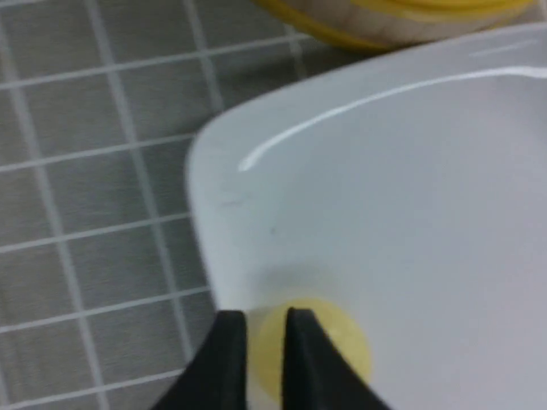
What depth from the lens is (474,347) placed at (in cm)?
27.9

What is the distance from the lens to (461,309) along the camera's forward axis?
27.7cm

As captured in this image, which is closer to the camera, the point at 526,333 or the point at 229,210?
the point at 229,210

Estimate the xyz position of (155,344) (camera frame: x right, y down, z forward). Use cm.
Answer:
(-6.1, 7.2, 26.2)

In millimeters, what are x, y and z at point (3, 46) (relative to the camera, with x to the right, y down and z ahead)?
(-133, -78, 249)

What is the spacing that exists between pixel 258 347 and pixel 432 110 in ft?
0.490

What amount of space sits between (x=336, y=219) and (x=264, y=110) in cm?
6.7

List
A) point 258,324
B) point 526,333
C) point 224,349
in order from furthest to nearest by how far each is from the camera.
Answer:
point 526,333, point 258,324, point 224,349

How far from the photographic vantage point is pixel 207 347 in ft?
0.311

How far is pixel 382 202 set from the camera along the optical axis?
0.271 metres

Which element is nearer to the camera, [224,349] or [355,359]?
[224,349]

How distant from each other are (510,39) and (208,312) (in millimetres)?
205

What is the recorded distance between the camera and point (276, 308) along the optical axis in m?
0.262

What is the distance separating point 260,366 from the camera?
24.3 cm

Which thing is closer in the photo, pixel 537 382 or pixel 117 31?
pixel 117 31

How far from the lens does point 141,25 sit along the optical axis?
26.0 cm

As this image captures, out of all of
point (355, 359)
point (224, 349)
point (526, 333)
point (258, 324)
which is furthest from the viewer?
point (526, 333)

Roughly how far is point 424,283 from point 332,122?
97 mm

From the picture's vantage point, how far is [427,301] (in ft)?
0.902

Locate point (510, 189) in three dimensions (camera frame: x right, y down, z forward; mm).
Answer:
(125, -8, 281)

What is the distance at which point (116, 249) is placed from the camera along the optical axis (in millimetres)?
258

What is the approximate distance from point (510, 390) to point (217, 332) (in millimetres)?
239

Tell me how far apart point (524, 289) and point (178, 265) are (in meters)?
0.183
